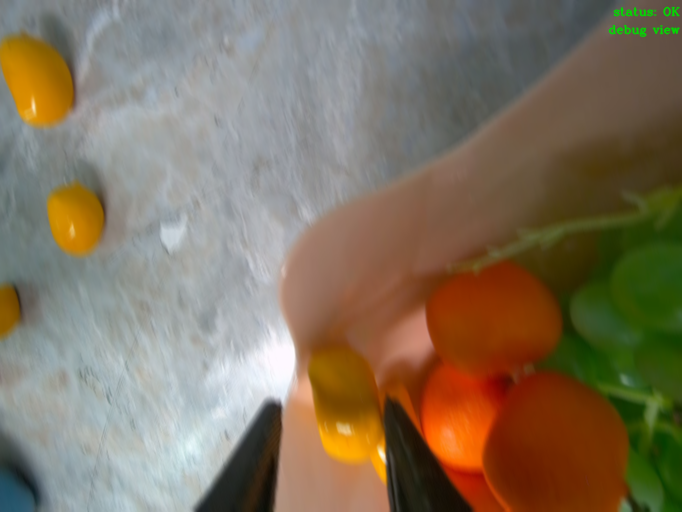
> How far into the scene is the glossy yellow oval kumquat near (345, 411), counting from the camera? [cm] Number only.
9.5
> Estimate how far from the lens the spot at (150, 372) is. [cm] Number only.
19.1
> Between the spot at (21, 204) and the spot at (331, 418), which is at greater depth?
spot at (21, 204)
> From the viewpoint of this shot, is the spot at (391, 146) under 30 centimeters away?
Yes
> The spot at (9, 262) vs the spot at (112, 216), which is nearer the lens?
spot at (112, 216)
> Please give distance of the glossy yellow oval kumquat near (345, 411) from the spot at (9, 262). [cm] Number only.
26.4
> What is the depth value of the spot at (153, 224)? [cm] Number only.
16.3
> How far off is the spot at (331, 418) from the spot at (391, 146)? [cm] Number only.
10.5
